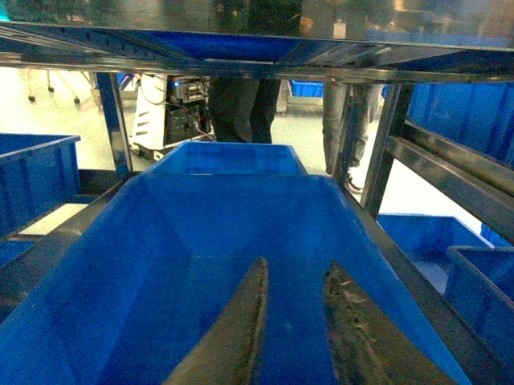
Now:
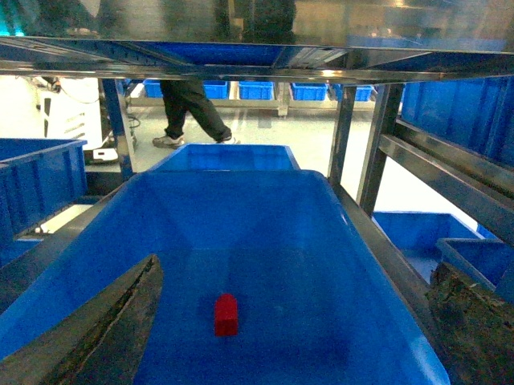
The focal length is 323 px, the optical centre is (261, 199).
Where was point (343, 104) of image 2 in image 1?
[348, 102]
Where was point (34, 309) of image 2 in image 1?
[13, 344]
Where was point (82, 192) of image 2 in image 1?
[75, 190]
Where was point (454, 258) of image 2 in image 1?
[465, 267]
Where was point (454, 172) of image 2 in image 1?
[472, 179]
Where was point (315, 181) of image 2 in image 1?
[325, 187]
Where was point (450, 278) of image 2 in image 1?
on the gripper
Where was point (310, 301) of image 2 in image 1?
[320, 317]
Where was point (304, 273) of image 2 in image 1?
[313, 285]
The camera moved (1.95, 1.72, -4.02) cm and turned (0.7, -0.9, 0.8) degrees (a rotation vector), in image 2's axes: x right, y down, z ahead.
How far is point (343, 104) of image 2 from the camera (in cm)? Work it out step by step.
Match in image 1: (348, 102)
Lens distortion: small
Corrected for the turn = (348, 102) rotated by (-0.7, 0.9, -0.8) degrees = (352, 105)
Disparity in x = 352 − 343 = 9 px, too small to triangulate
Depth by eye ≈ 94.8 cm
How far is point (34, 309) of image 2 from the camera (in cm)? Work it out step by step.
Match in image 1: (13, 344)
Lens distortion: small
Corrected for the turn = (13, 344) rotated by (-0.7, 0.9, -0.8) degrees = (22, 350)
Disparity in y = 350 − 309 = 41 px
Pixels from centre = 350 − 199 = 151 px
Depth = (focal length × move down − pixels from centre × move ahead) / disparity = (323 × 1.72 − 151 × (-4.02)) / 41 = (555.56 − (-607.02)) / 41 = 1162.58 / 41 = 28.4 cm
